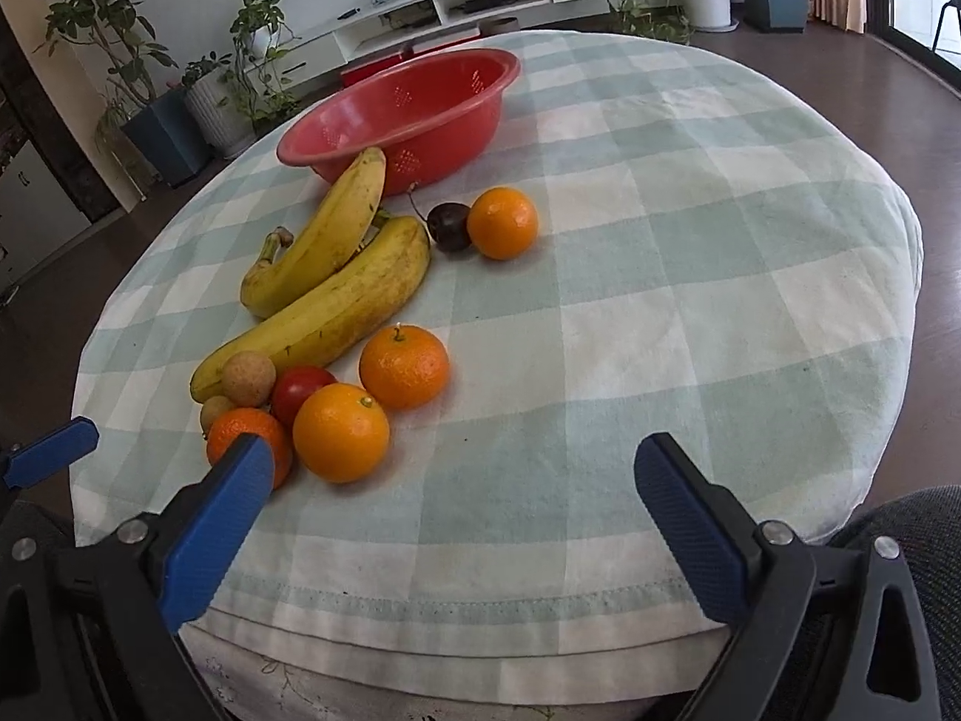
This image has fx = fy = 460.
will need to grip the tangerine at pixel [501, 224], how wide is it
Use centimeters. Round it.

about 4 centimeters

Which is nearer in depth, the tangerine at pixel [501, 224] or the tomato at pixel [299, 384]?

the tomato

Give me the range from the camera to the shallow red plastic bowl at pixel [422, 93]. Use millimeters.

about 386 millimeters

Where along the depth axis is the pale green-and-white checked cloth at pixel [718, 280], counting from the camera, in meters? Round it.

about 0.18 meters

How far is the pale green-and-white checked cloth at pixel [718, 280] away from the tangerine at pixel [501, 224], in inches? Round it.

about 4 inches

